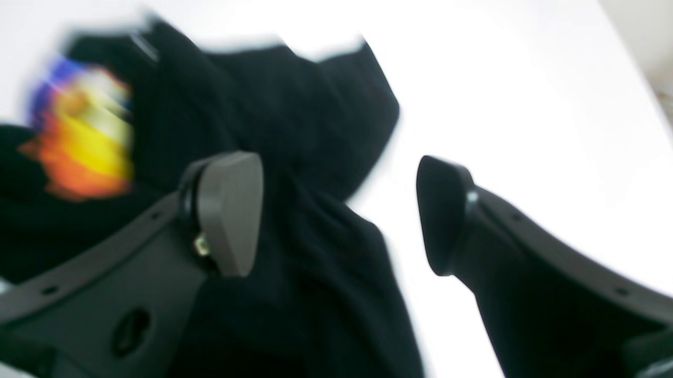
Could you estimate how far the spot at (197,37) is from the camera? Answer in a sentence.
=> I'd say 34.9 centimetres.
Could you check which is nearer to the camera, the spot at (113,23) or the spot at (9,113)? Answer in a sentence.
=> The nearer one is the spot at (9,113).
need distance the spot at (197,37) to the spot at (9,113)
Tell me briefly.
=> Straight line: 20.5 centimetres.
